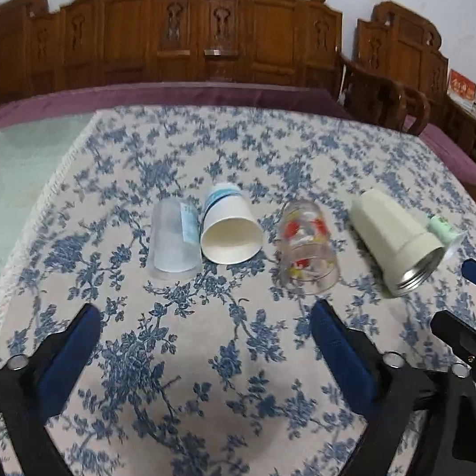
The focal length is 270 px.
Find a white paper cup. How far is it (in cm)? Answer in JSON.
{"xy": [228, 229], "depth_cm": 29.0}
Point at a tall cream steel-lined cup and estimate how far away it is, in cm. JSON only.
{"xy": [395, 240], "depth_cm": 26.6}
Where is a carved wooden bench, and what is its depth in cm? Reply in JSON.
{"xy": [162, 39], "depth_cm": 103.6}
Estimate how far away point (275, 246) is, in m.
0.343
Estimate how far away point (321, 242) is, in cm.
26.8
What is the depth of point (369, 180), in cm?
46.0
